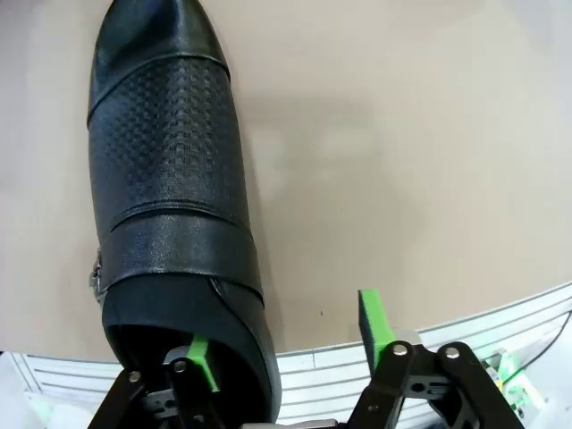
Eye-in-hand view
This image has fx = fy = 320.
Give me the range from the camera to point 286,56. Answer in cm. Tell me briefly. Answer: Point 286,56 has a depth from the camera of 17.2cm.
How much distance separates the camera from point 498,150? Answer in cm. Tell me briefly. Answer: Point 498,150 appears at a camera distance of 19.4cm.
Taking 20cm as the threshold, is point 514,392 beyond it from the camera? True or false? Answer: true
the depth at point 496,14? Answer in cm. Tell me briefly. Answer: Point 496,14 is at a depth of 16.7cm.
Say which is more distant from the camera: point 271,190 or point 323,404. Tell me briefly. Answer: Of point 271,190 and point 323,404, the one with the larger depth is point 323,404.
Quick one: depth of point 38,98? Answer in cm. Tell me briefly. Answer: In this image, the depth of point 38,98 is roughly 16.4cm.
